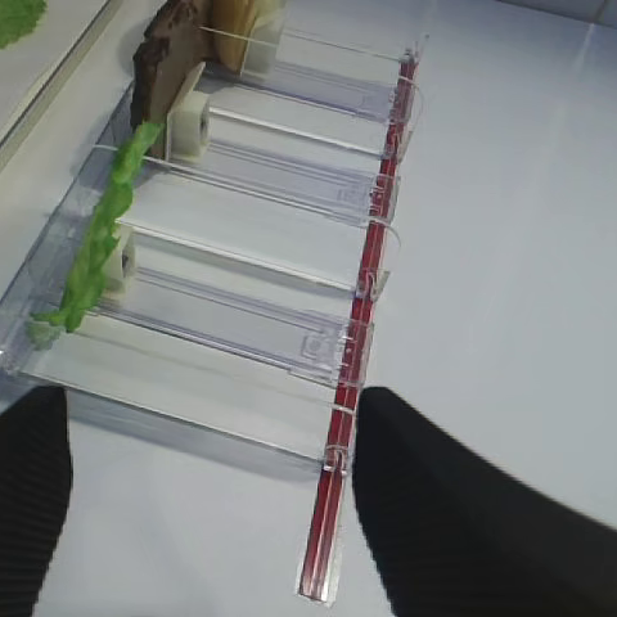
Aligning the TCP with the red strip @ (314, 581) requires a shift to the right.
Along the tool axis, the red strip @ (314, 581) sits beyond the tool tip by 95 mm.
